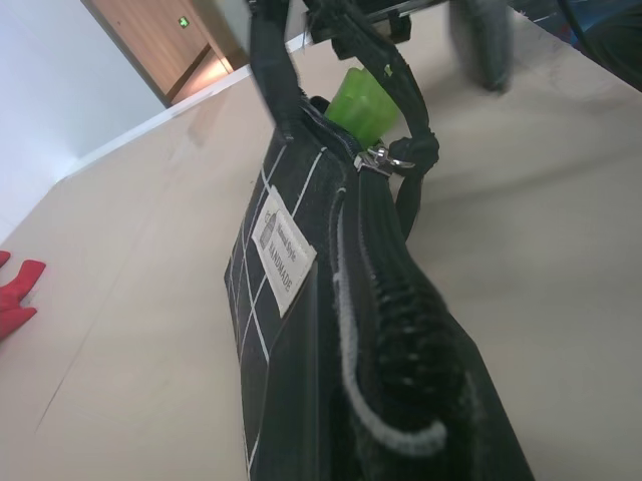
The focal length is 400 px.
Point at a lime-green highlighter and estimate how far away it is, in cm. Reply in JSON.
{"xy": [362, 107], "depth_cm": 14.3}
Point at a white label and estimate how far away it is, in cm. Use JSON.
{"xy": [286, 255], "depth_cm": 13.1}
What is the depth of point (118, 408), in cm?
24.0
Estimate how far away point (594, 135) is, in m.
0.203
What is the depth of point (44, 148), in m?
0.871
